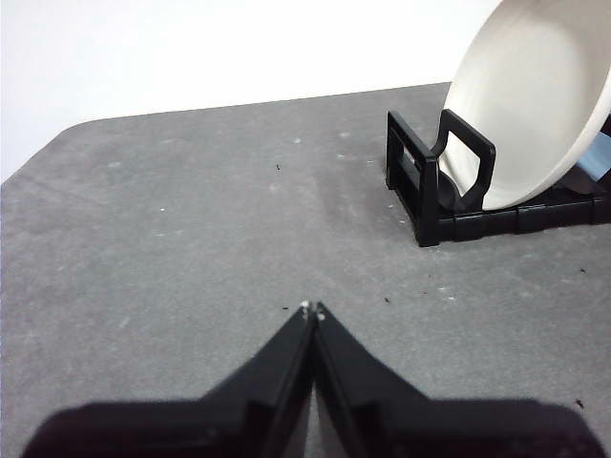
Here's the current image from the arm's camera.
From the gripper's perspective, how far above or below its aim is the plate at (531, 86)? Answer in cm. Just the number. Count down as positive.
-5.7

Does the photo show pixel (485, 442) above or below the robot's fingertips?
below

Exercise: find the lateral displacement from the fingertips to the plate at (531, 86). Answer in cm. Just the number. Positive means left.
-18.4

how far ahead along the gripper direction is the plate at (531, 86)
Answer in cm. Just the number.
27.3

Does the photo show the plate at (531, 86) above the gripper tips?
yes

